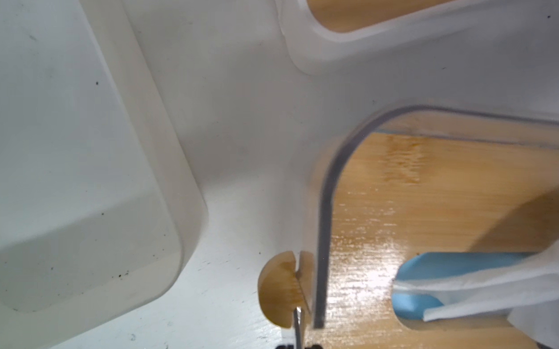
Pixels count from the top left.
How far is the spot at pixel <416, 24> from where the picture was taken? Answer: 4.9 inches
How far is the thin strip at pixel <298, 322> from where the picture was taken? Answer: 3.9 inches
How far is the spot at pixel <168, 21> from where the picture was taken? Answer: 6.7 inches
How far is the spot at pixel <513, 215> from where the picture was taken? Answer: 4.3 inches
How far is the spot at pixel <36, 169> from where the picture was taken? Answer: 6.8 inches
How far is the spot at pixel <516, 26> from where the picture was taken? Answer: 7.1 inches
